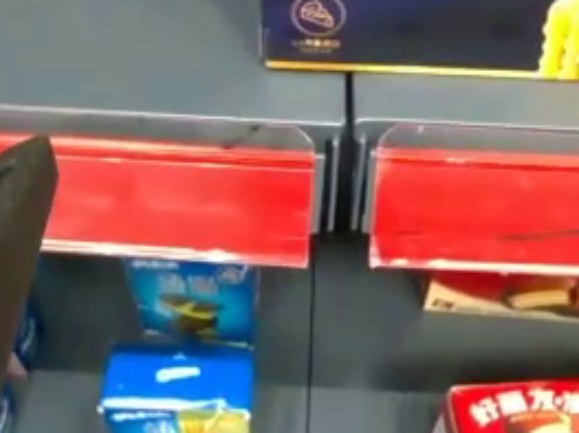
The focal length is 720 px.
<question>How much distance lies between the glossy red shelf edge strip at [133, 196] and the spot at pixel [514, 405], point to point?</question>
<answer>~360 millimeters</answer>
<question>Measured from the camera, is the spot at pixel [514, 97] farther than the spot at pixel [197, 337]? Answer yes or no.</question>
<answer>no</answer>
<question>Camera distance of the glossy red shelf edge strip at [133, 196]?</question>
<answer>~239 millimeters</answer>
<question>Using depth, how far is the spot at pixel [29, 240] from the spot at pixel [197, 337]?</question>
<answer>~519 millimeters</answer>
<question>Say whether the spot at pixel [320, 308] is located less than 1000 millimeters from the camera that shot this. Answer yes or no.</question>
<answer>yes</answer>
